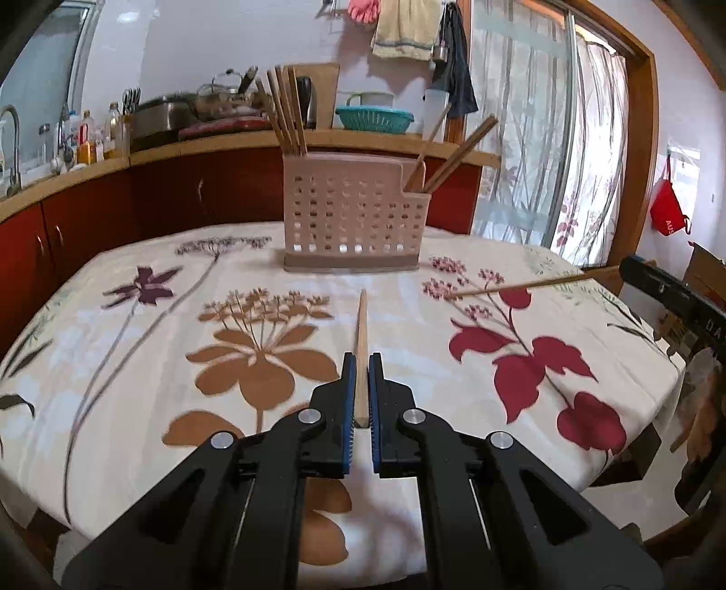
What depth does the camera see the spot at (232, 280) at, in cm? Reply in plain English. 32 cm from the camera.
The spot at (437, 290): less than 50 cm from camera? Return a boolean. true
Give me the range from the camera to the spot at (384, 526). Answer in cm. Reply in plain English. That's 11 cm.
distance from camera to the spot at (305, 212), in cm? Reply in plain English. Estimated at 31 cm.
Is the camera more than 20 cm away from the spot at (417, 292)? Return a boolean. true
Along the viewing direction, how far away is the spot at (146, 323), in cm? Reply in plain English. Depth: 23 cm.
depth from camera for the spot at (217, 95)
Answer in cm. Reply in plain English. The spot at (217, 95) sits about 66 cm away.
